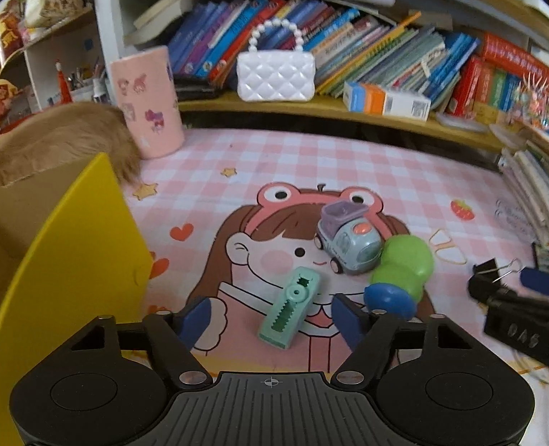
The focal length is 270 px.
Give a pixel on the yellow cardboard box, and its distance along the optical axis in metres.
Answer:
(67,260), 0.110 metres

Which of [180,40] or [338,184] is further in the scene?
[180,40]

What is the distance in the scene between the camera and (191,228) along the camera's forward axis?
0.26 meters

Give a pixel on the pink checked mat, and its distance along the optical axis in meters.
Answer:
(307, 159), 0.350 meters

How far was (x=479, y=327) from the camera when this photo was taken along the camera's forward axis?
170 mm

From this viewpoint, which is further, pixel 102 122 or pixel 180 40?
pixel 180 40

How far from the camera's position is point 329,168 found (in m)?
0.34

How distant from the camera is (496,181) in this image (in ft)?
1.10

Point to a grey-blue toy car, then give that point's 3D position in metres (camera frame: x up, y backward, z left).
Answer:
[347, 243], at (-0.016, -0.201, -0.056)

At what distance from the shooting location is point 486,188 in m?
0.32

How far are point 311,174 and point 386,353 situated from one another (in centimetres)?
27.5

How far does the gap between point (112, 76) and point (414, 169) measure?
44.5 centimetres

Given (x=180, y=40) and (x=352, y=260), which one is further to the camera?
(x=180, y=40)

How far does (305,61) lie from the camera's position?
1.186ft

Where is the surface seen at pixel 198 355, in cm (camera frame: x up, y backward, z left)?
(-9.3, -16.8, 5.4)

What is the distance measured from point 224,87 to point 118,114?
199 mm

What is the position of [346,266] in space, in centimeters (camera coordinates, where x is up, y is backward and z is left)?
(-3.4, -20.5, -5.7)

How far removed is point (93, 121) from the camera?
0.31 m

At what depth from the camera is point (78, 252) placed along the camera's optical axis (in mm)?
121

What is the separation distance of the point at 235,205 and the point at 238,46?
313mm
